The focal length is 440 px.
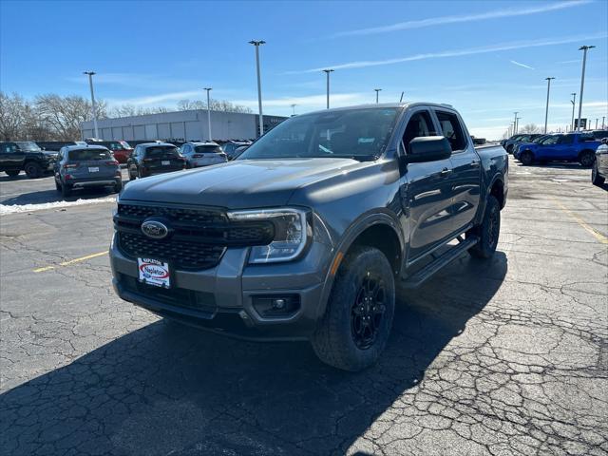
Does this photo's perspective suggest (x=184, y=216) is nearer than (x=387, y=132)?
Yes

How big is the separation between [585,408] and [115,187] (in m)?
15.3

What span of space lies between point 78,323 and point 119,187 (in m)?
12.0

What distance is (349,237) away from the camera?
110 inches

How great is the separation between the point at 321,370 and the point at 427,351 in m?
0.90

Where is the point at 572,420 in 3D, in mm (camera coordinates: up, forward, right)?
(-1119, 2557, 1561)

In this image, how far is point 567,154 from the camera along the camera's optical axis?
2491 cm

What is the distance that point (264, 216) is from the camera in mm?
2553

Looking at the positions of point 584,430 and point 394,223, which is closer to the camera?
point 584,430

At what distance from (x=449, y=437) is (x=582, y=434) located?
73cm

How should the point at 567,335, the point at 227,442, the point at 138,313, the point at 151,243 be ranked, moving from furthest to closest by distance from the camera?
the point at 138,313, the point at 567,335, the point at 151,243, the point at 227,442

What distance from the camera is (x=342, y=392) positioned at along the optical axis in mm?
2908

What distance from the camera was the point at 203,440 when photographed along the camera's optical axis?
246 cm

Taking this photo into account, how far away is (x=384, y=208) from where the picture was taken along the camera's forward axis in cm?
317

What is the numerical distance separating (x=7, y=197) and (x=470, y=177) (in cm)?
1576

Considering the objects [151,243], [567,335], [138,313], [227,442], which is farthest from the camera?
[138,313]

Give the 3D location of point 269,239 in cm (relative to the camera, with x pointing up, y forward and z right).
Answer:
(-7, 257, -20)

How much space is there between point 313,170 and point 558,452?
7.12 feet

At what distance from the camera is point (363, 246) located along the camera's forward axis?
3.11 meters

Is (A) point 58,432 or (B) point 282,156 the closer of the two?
(A) point 58,432

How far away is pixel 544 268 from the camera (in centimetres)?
560

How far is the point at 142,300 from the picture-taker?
306cm

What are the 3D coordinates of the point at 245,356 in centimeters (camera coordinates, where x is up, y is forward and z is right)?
(-101, 344, -46)
